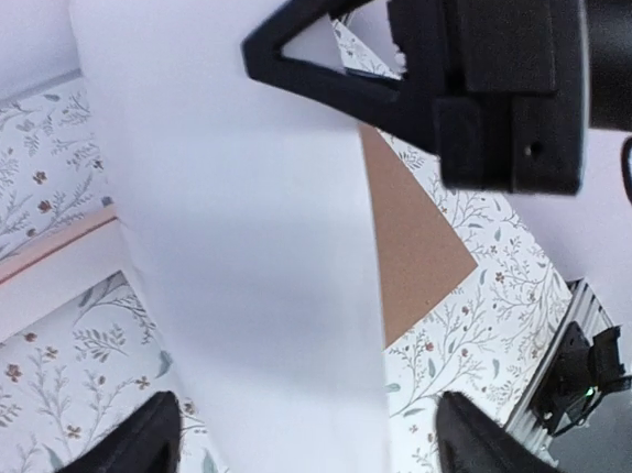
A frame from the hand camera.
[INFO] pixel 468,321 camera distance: 17.9 inches
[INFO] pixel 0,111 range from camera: 13.5 inches
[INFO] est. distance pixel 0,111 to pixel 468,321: 26.4 inches
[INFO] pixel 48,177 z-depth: 13.4 inches
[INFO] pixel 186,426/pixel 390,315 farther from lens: pixel 390,315
